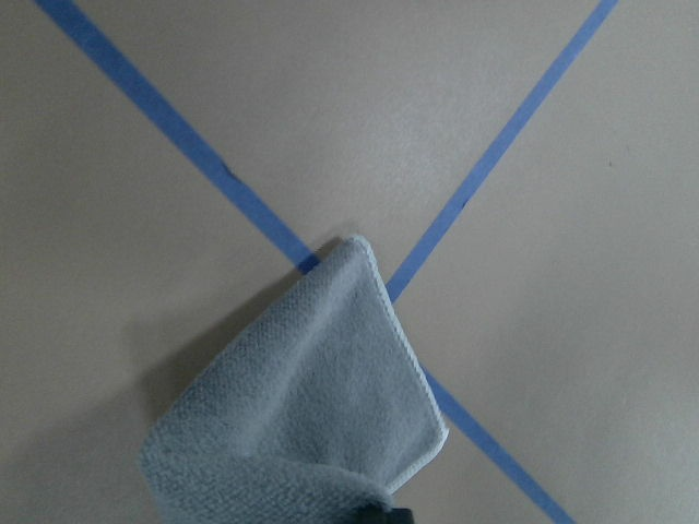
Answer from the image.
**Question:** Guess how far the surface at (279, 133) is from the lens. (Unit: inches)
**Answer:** I'd estimate 8.9 in.

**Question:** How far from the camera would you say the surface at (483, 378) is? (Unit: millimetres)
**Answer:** 293 mm.

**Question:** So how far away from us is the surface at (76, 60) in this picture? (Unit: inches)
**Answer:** Roughly 7.4 in.

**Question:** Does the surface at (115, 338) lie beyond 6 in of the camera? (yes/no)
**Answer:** Yes

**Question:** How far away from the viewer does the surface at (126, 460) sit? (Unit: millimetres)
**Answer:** About 207 mm from the camera.

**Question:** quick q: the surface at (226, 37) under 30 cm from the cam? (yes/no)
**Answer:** Yes

